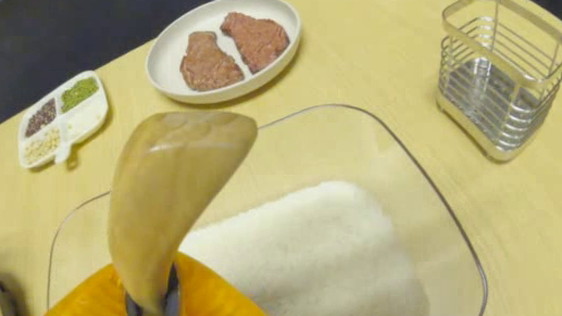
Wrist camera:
distance the wooden spoon at pixel (166,190) and the rice at pixel (308,261)
Use mm. Just the number. -> 193
Measure the spot at pixel (261,251) to the spot at pixel (137,189), straight line. Use mm. Just the number. -> 198
Is the spot at pixel (425,46) farther from the camera than the rice at pixel (308,261), or is it the other way around? -> spot at pixel (425,46)
i need the depth for the wooden spoon at pixel (166,190)
Use mm. Just the number. -> 83
farther from camera: the spot at pixel (173,225) or the spot at pixel (298,266)? -> spot at pixel (298,266)
Which is nearer in depth, the spot at pixel (277,124) or the spot at pixel (261,251)? -> spot at pixel (261,251)
How far does the spot at pixel (137,189) lie from the point of view of this shot (mm)? Just the number. -> 81
Give me the range from the camera to the spot at pixel (71,101). Use mm. Just the number. -> 435
